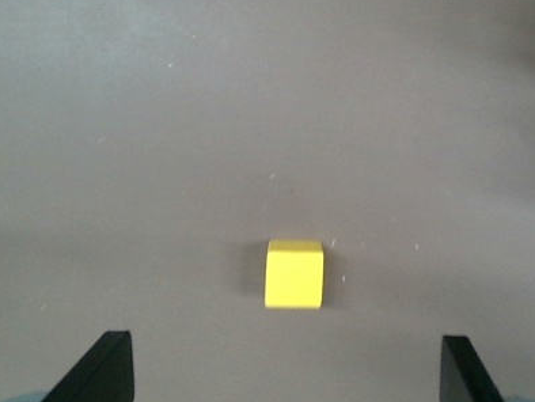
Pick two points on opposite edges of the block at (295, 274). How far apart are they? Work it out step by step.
Physical size ≈ 5.2 cm
Edges: (265, 274), (325, 274)
Size in pixels = 325 − 265 = 60 px
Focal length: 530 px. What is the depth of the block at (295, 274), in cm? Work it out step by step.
Depth = focal length × physical size ÷ size in pixels = 530 × 5.2 ÷ 60 = 45.9 cm
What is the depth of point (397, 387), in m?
0.518
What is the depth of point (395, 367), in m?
0.517
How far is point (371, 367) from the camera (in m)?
0.516
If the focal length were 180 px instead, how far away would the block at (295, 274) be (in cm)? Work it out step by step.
Depth = focal length × physical size ÷ size in pixels = 180 × 5.2 ÷ 60 = 15.6 cm
